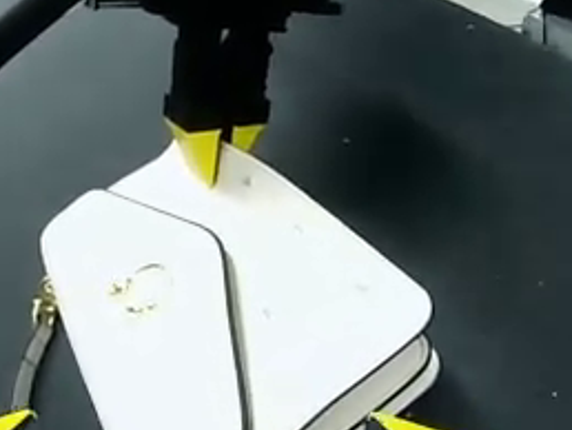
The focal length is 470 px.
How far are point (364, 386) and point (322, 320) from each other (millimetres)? 30
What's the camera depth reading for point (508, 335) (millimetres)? 192
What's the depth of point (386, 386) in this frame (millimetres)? 163
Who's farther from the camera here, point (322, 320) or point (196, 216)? point (196, 216)
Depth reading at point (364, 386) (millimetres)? 159
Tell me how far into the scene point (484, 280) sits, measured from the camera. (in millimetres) 211
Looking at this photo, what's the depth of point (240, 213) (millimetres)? 231
